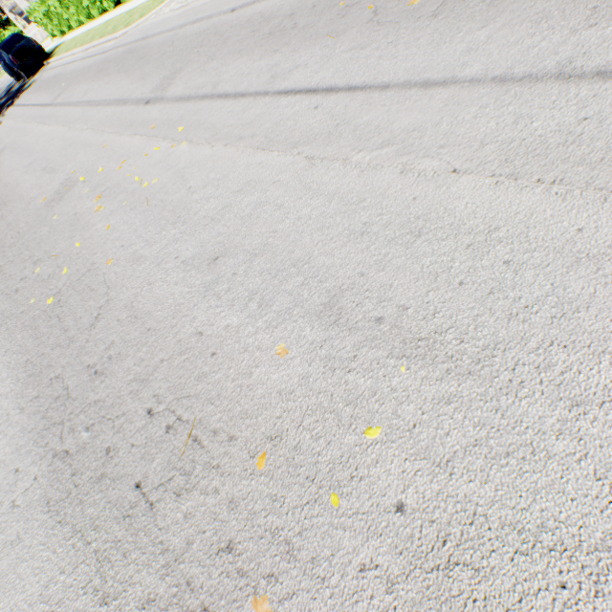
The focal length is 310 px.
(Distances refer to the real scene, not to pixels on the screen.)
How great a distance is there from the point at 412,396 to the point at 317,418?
51 cm

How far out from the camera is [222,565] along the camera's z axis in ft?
4.95

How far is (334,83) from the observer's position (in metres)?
3.23

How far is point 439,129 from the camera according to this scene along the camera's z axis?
7.49ft

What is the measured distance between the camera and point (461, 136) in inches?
85.4

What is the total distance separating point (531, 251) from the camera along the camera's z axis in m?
1.60

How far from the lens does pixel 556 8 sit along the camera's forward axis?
237 centimetres

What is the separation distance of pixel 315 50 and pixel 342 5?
957mm

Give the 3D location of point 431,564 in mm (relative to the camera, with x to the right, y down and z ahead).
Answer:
(498, 1024, 1212)

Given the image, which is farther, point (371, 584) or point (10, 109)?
point (10, 109)

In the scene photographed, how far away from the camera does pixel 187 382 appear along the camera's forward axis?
7.04 feet

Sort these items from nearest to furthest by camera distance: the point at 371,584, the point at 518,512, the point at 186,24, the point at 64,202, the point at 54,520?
1. the point at 518,512
2. the point at 371,584
3. the point at 54,520
4. the point at 64,202
5. the point at 186,24

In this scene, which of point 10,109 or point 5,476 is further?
point 10,109

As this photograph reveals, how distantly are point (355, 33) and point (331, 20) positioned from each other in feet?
2.50

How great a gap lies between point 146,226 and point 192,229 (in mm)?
821

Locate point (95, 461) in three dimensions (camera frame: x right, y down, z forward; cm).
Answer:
(-149, 110, 216)

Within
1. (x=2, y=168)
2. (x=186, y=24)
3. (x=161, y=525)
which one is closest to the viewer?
(x=161, y=525)

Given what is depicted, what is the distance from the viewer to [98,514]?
76.6 inches

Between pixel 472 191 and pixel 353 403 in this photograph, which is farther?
pixel 472 191

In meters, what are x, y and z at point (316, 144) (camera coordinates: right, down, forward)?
(0.09, -1.50, 2.85)

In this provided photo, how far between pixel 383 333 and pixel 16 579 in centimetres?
282

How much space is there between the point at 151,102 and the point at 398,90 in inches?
199

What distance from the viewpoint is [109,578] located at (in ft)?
5.64
